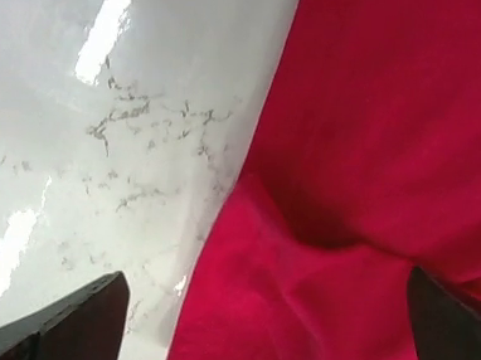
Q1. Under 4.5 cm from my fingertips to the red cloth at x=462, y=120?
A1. no

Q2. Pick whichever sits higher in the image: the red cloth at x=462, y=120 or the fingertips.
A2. the red cloth at x=462, y=120

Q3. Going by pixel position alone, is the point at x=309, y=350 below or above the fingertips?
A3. below

